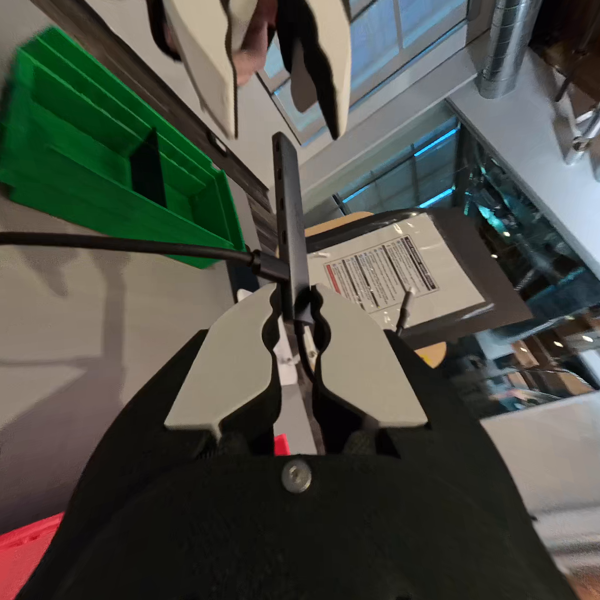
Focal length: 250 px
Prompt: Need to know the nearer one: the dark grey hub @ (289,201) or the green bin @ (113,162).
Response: dark grey hub

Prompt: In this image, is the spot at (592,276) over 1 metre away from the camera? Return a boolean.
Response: true

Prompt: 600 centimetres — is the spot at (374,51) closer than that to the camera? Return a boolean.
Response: true

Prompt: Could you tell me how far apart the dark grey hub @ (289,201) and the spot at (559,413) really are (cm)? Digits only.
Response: 419.9

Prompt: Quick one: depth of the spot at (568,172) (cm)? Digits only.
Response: 218.8

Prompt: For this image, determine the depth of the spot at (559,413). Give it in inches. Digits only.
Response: 111.7

